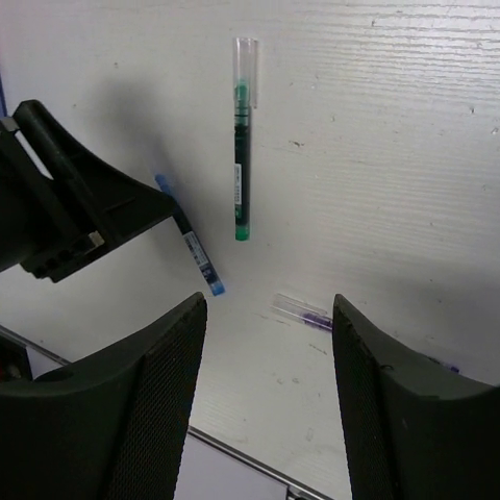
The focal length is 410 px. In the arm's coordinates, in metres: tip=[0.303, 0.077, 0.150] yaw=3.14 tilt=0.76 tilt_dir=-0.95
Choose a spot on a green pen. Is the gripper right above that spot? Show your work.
Green pen: pixel (245, 46)
Going straight down, the gripper lands at: (381, 228)
Gap right in the picture: about -0.101 m
Gap up in the picture: about 0.117 m
Picture right, in the arm's axes = (cos(yaw), sin(yaw)) = (cos(3.14), sin(3.14)) = (-1.000, 0.002)
Picture up, in the arm's axes = (-sin(yaw), cos(yaw)) = (-0.002, -1.000)
Move = gap right * picture right + gap up * picture up = -0.101 * (-1.000, 0.002) + 0.117 * (-0.002, -1.000) = (0.101, -0.117) m
Target = tip + move = (0.303, 0.077) + (0.101, -0.117) = (0.404, -0.040) m
Length of the move = sqrt(0.101^2 + (-0.117)^2) = 0.155 m
Lined up (within 0.02 m)? 0.155 >= 0.02, so no
